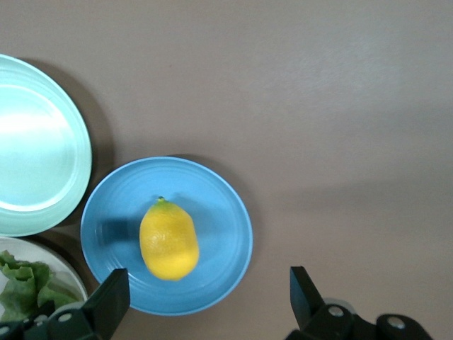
How far do you have to raise or lower the gripper, in its own frame, to point straight at the wrinkled dark green lettuce leaf, in m? Down 0.101 meters
Tell me whether the jaws would still fall short of the wrinkled dark green lettuce leaf once pushed 0.3 meters along their axis. Write 1 for yes and 0 for no. 0
How much should the claw move across and up or down to aim at the blue plate at pixel [118, 203], in m? Left 0.118 meters, then up 0.003 meters
Do you know how far the fingertips are from the lemon, in m? About 0.126 meters
How far does the hand need to go straight ahead to be even with the blue plate at pixel [118, 203], in m? About 0.163 meters
